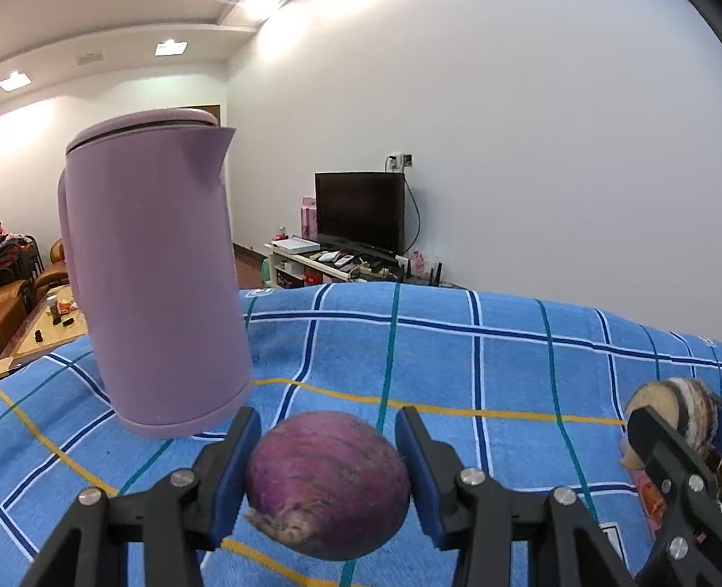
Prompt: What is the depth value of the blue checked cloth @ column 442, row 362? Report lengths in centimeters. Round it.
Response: 27 cm

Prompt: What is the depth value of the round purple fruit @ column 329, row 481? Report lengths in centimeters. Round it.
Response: 7 cm

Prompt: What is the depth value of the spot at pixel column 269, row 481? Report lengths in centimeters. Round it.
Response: 7 cm

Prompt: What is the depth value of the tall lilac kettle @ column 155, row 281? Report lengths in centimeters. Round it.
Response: 17 cm

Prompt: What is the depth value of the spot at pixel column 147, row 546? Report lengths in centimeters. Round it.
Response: 4 cm

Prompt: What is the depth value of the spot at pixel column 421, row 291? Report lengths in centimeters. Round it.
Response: 33 cm

